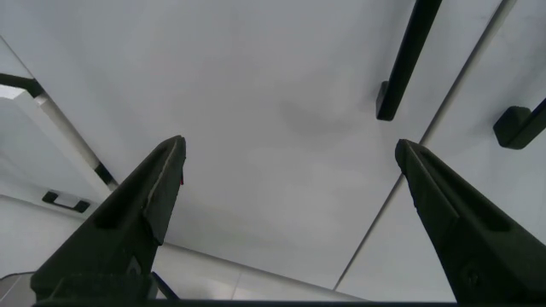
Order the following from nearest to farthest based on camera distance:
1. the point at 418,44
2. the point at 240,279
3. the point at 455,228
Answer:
1. the point at 455,228
2. the point at 418,44
3. the point at 240,279

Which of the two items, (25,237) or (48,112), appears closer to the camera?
(48,112)

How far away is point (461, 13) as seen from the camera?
158 mm

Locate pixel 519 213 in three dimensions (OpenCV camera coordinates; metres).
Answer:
(0.238, 0.059, 0.268)

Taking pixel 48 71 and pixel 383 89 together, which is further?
pixel 48 71

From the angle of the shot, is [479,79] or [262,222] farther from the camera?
[262,222]

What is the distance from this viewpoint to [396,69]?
17.9 cm

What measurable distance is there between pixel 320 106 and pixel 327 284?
0.46 meters

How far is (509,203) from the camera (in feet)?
0.86

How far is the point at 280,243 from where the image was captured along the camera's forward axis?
1.542 feet

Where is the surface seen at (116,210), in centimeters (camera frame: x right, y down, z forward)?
(-4.6, 1.7, 8.2)

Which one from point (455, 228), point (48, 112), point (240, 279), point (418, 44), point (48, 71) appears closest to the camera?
point (455, 228)

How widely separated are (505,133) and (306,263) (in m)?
0.39

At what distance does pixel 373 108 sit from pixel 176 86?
17.5cm

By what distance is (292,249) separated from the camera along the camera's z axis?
47.6 centimetres

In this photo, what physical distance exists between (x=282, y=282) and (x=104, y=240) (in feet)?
2.01

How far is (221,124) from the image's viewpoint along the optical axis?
0.925 ft

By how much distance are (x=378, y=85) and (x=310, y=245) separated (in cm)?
30.9

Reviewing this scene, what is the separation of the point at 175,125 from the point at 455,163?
276 millimetres

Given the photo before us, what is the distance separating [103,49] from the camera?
0.25 metres

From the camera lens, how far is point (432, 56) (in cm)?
18.1

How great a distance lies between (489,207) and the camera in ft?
0.27

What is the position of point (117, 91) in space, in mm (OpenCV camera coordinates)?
(-160, -63, 288)
